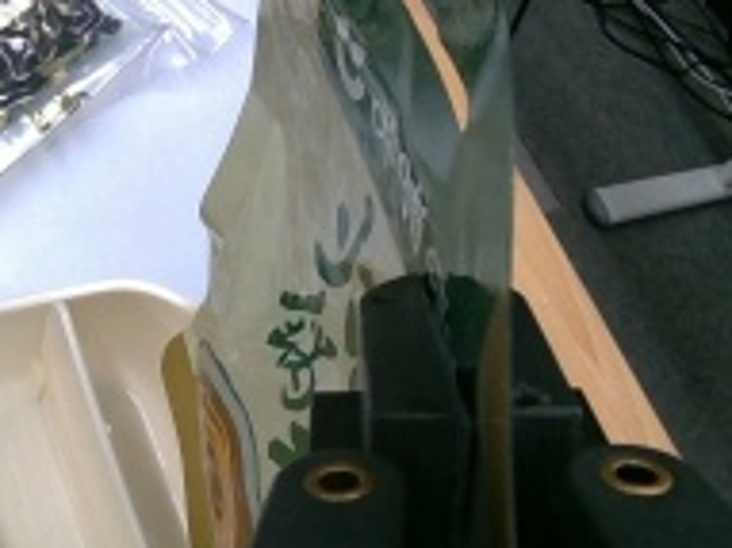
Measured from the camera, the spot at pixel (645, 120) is 1.67 meters away.
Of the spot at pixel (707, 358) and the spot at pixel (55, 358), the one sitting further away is the spot at pixel (707, 358).
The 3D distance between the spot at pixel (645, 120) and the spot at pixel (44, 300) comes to 1.62 meters.
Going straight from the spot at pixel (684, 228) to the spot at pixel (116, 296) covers 1.50 meters.
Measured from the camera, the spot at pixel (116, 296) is 0.23 meters away.
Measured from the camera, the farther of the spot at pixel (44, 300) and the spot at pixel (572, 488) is the spot at pixel (44, 300).
